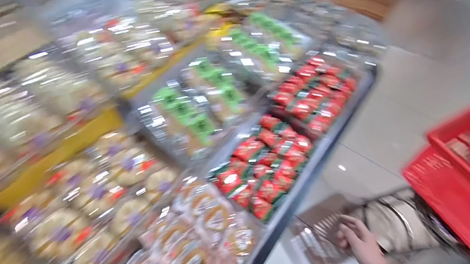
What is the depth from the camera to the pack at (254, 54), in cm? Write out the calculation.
Opposite edges: (221, 38), (281, 74)
True span across the line of sight ~ 21.1 cm
Span in pixels = sqrt((281 - 221)**2 + (74 - 38)**2) = 70 px
Focal length ~ 230 px
Distance from the camera = focal length * true span / span in pixels = 230 * 21.1 / 70 = 69.3 cm
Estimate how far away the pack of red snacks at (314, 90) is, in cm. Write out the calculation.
Opposite edges: (337, 65), (297, 119)
True span across the line of sight ~ 21.4 cm
Span in pixels = sqrt((337 - 297)**2 + (119 - 65)**2) = 67 px
Distance from the camera = focal length * true span / span in pixels = 230 * 21.4 / 67 = 73.5 cm
